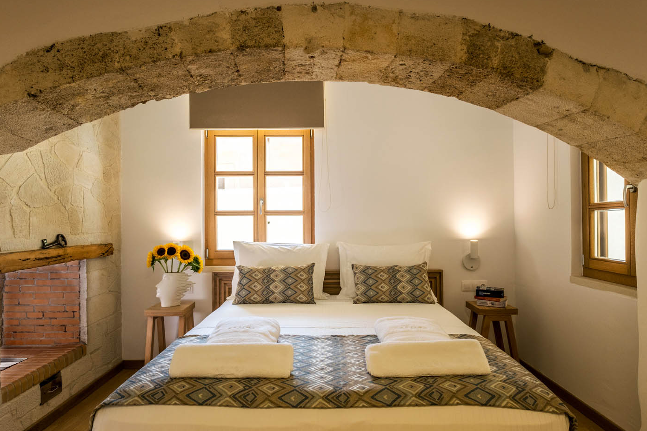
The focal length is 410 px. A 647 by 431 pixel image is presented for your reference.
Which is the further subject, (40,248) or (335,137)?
(335,137)

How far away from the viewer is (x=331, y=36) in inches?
44.1

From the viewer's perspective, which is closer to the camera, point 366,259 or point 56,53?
point 56,53

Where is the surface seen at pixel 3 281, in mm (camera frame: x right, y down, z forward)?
(-2286, 469, 2948)

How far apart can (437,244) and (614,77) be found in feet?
8.71

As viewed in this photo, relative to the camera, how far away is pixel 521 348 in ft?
12.0

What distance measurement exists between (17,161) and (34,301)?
44.5 inches

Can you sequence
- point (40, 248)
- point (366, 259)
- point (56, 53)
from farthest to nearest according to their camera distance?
point (366, 259) → point (40, 248) → point (56, 53)

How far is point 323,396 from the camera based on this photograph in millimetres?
1609

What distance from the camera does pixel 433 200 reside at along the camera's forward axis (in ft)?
12.4

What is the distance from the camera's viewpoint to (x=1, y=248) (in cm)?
232

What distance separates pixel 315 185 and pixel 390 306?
4.32 ft

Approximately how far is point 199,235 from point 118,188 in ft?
2.73

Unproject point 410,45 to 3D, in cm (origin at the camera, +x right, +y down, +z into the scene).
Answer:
(24, -46, 113)

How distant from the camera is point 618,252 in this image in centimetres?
259

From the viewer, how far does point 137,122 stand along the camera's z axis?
148 inches

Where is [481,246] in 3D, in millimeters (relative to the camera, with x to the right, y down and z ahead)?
(1447, 282, 3797)

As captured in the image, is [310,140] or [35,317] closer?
[35,317]

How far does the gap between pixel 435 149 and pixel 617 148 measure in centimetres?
244

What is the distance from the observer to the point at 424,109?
3.81 m

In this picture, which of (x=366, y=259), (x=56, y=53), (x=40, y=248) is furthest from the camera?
(x=366, y=259)

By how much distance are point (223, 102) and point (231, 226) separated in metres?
1.12

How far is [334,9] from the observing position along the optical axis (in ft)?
3.67
